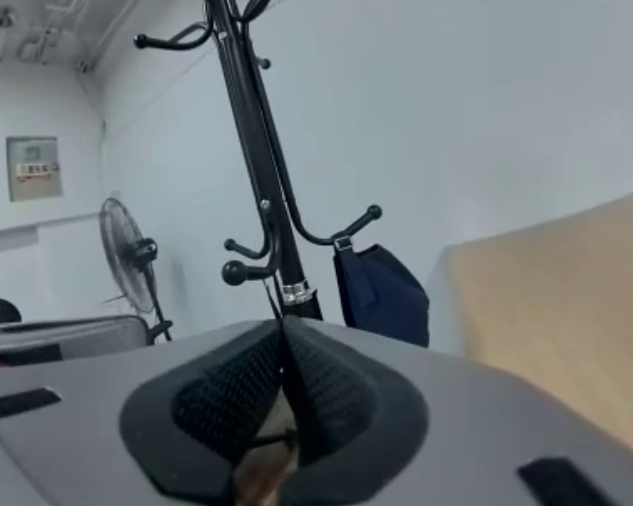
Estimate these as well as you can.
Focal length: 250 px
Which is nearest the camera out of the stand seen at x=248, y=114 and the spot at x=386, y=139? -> the stand seen at x=248, y=114
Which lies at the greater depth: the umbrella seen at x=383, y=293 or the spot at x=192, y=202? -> the spot at x=192, y=202
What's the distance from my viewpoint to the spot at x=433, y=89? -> 90.4 cm
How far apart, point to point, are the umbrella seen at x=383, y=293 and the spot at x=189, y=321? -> 206.0 cm
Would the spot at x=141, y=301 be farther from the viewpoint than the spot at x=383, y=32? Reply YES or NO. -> YES
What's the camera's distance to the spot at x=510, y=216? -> 96.2 cm
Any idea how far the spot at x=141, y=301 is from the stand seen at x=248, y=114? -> 196.1 cm
